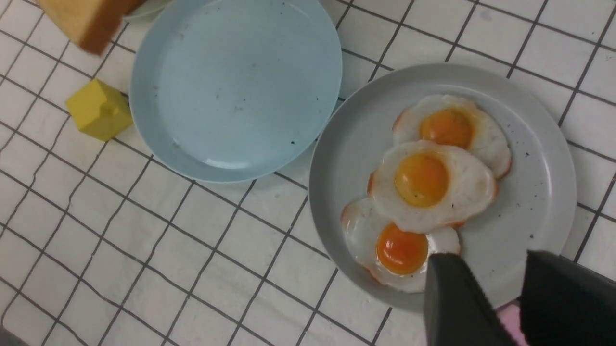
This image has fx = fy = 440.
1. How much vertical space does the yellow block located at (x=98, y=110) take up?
0.034 meters
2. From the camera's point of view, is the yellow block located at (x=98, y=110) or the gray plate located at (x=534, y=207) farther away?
the yellow block
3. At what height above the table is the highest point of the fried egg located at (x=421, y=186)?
0.022 meters
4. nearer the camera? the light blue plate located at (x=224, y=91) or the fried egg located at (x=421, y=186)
the fried egg
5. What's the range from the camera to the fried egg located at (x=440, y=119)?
0.330 meters
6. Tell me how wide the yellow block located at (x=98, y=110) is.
0.048 meters
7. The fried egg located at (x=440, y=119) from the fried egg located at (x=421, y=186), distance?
0.057 meters
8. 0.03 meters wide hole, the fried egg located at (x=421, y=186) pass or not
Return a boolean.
false
